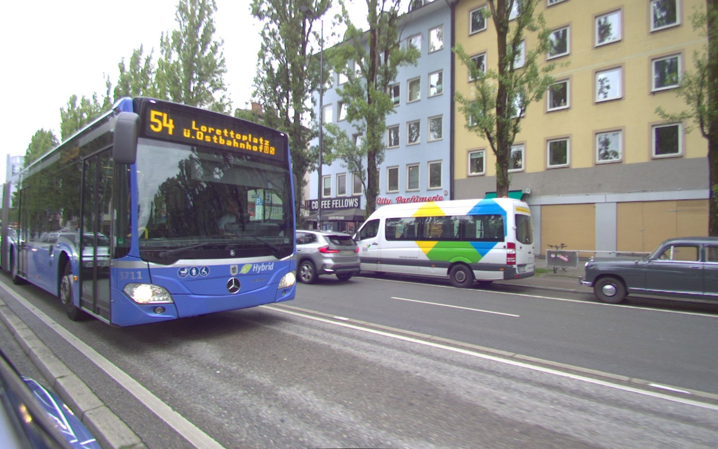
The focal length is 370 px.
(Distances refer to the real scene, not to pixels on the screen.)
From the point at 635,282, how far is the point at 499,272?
2956 millimetres

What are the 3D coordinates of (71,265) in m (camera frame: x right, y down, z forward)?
(-4.06, 0.60, 5.38)

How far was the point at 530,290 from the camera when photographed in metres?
10.6

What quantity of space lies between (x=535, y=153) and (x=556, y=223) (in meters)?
3.85

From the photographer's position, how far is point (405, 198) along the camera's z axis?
25.8 meters

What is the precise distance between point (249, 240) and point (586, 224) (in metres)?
18.6

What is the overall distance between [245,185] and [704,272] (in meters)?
9.08

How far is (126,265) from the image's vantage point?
4294 mm

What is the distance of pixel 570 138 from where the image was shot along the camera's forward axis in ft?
63.1

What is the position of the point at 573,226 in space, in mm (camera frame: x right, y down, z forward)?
(11191, 142, 18929)

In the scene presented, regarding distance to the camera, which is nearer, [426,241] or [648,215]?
[426,241]

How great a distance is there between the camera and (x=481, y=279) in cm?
1049

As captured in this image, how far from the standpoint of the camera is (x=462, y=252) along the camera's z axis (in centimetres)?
1080

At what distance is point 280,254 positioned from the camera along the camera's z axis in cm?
589

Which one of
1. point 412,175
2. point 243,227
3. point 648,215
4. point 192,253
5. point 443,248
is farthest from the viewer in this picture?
point 412,175

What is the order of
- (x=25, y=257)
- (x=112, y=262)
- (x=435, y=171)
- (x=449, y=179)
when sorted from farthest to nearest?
1. (x=435, y=171)
2. (x=449, y=179)
3. (x=25, y=257)
4. (x=112, y=262)

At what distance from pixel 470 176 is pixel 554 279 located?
429 inches

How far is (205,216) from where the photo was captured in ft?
20.8

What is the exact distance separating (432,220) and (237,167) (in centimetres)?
737

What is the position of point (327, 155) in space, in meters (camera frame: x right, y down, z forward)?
(-1.64, -4.12, 23.21)

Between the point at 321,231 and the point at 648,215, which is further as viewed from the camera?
the point at 648,215

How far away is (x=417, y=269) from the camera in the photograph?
11.8 metres

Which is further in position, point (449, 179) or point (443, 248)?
point (449, 179)
